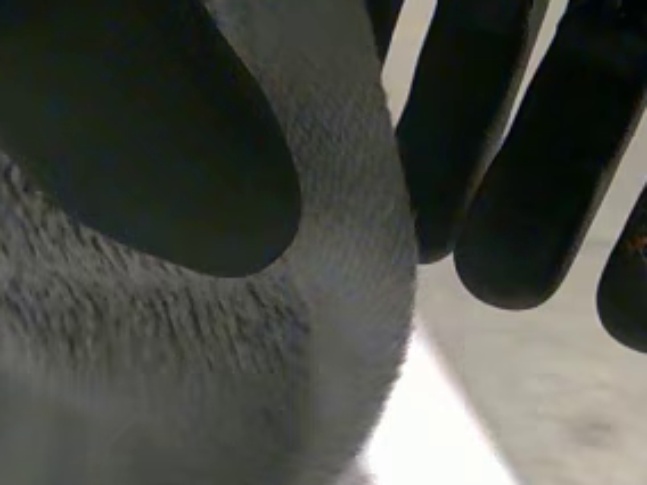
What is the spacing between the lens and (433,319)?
0.713 metres

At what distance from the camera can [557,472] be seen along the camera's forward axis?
0.641 metres

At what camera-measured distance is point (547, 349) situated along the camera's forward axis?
26.07 inches

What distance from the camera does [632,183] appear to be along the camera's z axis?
25.75 inches
